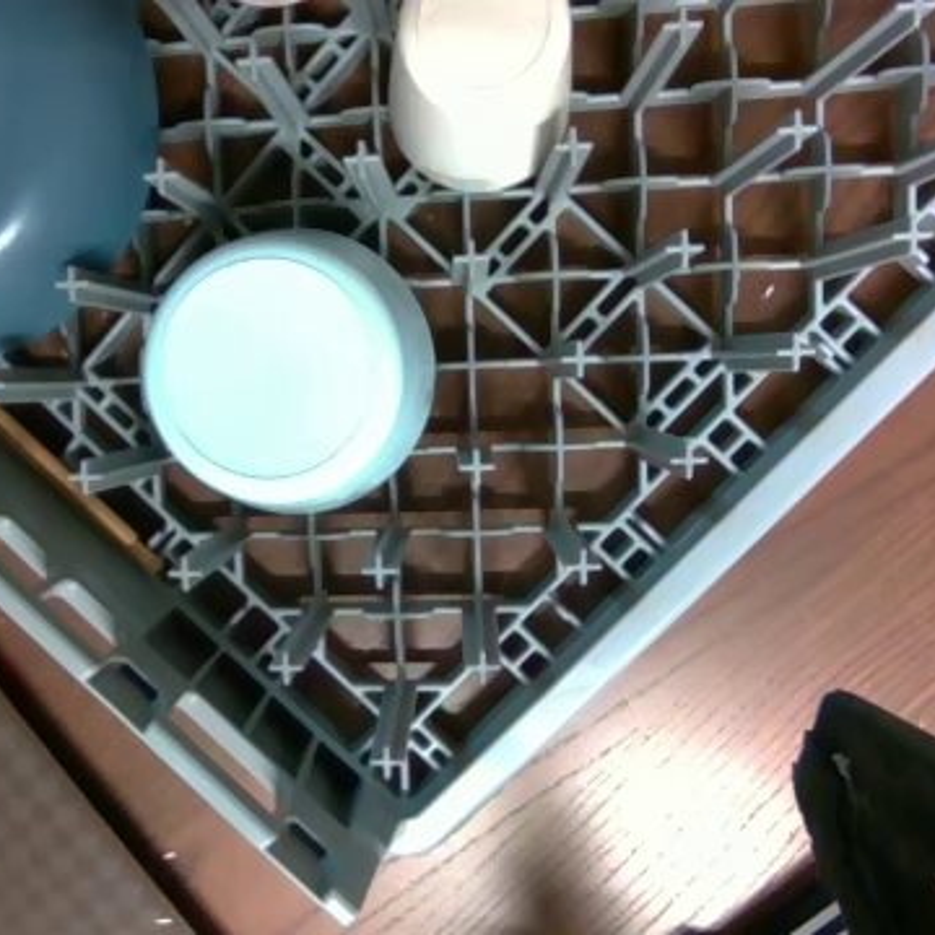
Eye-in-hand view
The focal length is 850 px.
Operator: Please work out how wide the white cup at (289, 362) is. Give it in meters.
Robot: 0.109 meters
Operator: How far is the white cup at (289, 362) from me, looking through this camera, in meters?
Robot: 0.309 meters
